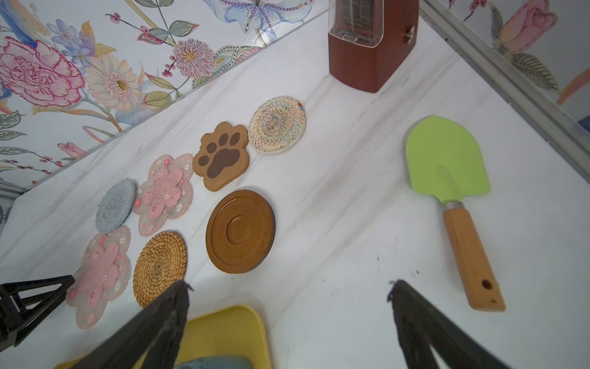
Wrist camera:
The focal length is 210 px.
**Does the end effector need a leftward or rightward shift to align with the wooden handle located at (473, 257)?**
Right

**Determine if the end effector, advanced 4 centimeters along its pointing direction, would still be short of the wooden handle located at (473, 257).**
Yep

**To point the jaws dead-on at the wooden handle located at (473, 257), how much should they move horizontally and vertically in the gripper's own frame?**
Right by 16.1 centimeters; down by 5.1 centimeters

